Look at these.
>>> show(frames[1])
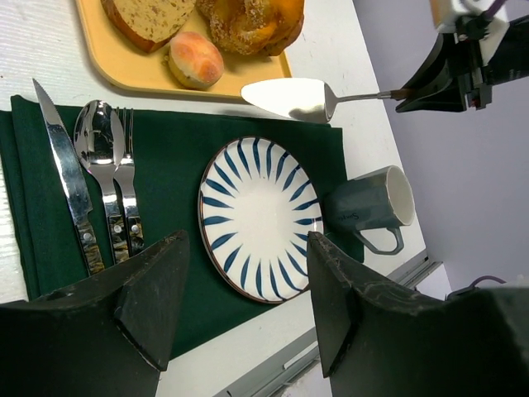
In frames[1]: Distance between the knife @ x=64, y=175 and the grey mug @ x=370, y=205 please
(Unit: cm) 35.2
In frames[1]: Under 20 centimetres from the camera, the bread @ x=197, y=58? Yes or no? No.
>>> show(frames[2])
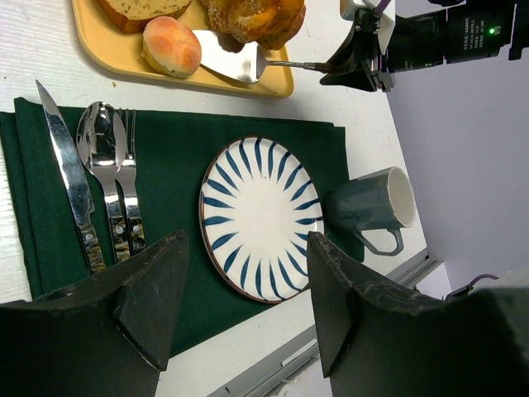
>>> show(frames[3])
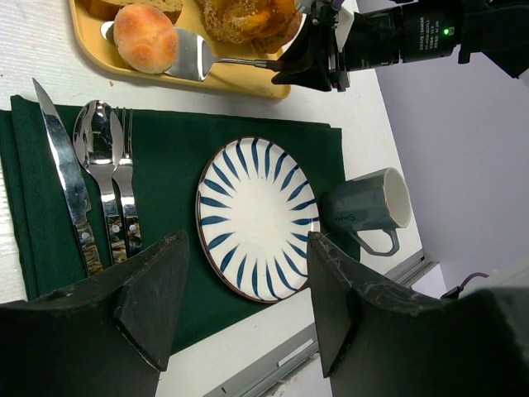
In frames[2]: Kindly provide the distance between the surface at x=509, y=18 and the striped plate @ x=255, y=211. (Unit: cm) 32.1
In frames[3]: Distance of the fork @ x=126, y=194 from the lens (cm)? 29.5
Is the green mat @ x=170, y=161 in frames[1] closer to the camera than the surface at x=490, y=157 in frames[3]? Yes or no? Yes.
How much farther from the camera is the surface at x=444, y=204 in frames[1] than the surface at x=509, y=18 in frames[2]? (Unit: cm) 47.0
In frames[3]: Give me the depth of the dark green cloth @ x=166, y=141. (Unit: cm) 33.2
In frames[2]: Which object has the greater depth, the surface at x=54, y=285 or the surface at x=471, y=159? surface at x=471, y=159
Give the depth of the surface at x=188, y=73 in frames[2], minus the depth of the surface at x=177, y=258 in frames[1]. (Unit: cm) 22.7
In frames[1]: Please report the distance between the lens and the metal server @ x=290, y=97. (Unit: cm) 39.3
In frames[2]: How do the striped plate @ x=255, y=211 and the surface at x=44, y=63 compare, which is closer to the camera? surface at x=44, y=63
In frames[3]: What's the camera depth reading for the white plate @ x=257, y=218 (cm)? 40.2
